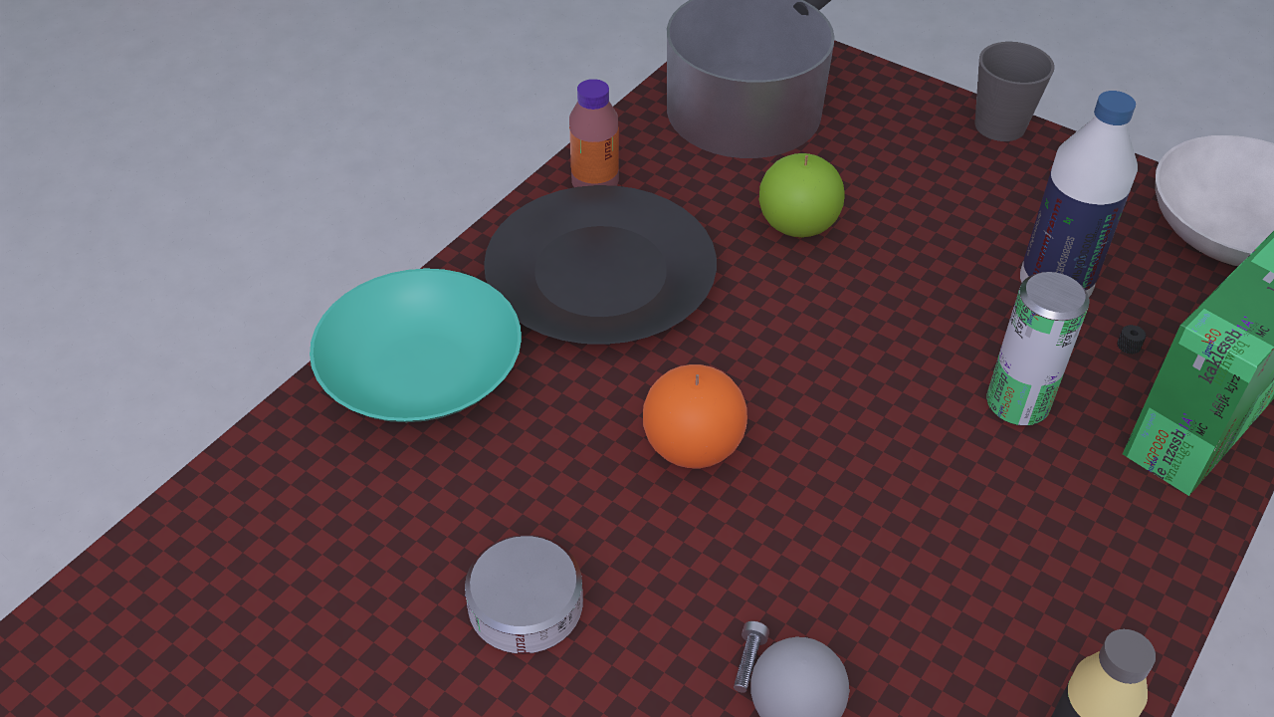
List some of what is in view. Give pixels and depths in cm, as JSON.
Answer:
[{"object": "can", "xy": [1036, 348], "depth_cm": 101.5}, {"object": "bottle", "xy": [1085, 195], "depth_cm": 109.3}]

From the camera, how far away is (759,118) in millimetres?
1288

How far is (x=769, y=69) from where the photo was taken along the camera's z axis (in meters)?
1.426

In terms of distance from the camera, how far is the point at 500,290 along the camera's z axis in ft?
3.842

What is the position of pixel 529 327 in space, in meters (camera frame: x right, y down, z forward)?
(-0.095, -0.027, 1.138)

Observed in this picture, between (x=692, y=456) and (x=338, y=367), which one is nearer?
(x=692, y=456)

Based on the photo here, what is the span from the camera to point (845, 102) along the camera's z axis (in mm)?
1393

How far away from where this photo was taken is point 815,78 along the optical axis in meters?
1.285

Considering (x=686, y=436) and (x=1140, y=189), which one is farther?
(x=1140, y=189)

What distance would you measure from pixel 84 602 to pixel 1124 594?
0.778 metres

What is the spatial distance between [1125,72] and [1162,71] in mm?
82

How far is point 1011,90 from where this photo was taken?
1.291 meters

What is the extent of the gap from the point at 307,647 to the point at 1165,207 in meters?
0.855

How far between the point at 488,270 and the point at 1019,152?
0.566 m

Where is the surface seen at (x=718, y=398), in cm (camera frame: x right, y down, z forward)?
(6.3, 3.1, 100.7)

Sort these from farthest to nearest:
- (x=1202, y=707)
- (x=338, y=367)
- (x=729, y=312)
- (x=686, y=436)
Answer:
(x=1202, y=707)
(x=729, y=312)
(x=338, y=367)
(x=686, y=436)

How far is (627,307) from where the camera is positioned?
3.850 feet

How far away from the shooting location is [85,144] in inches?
103.10
